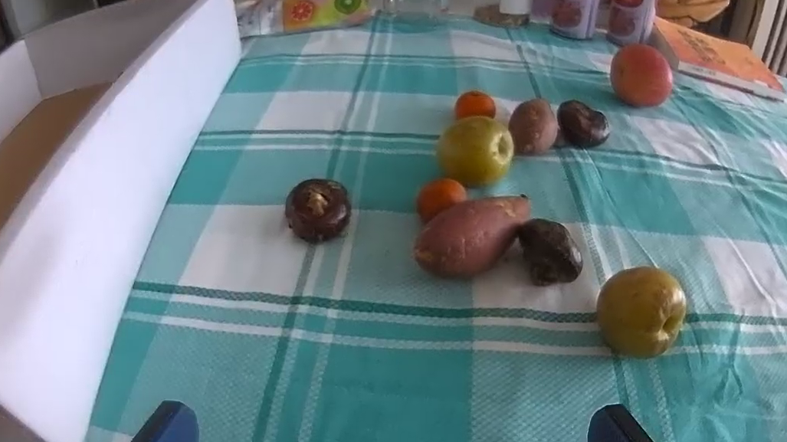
Q1. which way does the orange book move in the image to get to the sweet potato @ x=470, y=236, up or down?
a) up
b) down
A1. b)

Q2. If the fingers spread to 9 centimetres, is the sweet potato narrow enough for them?
a) Yes
b) No
A2. a)

Q3. At a 9 centimetres opening, is the dark chestnut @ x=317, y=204 narrow enough for the gripper fingers?
a) No
b) Yes
A3. b)

Q4. Does the orange book lie closer to the camera than the dark chestnut, or farther from it?
a) farther
b) closer
A4. a)

Q5. Which way along the image's horizontal axis does the sweet potato need to go to meet the orange book? Select left or right.
a) left
b) right
A5. b)

Q6. Would getting the sweet potato to the orange book involve moving it closer to the camera or farther from the camera?
a) farther
b) closer
A6. a)

